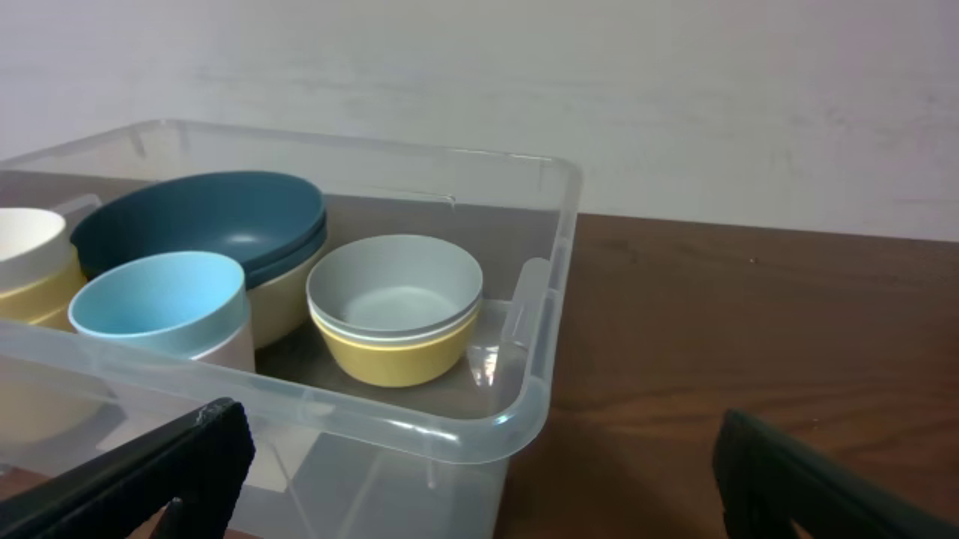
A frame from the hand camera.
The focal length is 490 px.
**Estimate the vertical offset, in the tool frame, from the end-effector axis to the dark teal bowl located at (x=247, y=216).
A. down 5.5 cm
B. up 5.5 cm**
A

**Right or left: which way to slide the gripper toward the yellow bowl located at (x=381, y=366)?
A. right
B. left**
B

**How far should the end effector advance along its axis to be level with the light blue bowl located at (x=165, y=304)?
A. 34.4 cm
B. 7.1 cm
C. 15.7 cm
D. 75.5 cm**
C

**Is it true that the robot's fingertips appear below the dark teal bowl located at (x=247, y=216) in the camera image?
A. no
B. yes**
B

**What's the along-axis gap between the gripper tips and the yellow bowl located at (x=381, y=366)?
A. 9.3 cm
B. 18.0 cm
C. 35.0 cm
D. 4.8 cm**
B

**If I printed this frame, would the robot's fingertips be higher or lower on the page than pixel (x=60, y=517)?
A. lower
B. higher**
B

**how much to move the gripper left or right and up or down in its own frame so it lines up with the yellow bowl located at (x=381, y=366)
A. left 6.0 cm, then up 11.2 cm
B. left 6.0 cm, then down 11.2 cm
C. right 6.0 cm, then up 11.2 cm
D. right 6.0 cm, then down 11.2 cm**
B

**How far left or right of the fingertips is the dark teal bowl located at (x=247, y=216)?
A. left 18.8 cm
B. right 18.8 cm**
A

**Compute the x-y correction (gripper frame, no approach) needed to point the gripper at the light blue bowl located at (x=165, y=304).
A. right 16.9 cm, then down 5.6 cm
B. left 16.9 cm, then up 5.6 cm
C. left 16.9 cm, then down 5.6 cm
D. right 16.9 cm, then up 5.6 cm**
C

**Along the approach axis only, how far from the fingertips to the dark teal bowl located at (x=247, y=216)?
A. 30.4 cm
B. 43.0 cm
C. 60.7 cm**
A

